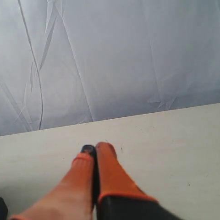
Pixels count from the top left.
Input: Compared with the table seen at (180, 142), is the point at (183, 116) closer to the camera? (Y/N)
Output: N.
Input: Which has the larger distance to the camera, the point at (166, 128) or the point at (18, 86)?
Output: The point at (18, 86).
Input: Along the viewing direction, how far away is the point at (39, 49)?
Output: 0.745 metres.
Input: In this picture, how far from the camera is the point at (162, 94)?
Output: 0.777 metres.
